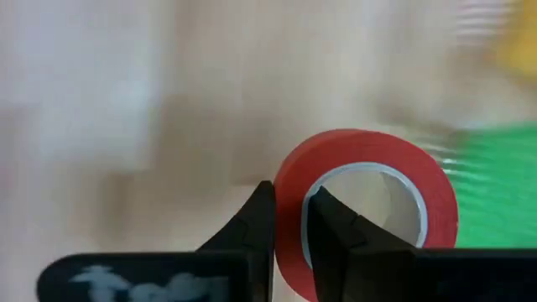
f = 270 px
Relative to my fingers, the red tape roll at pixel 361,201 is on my right.
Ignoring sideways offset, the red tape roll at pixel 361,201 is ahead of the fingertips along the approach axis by 1.4 inches.
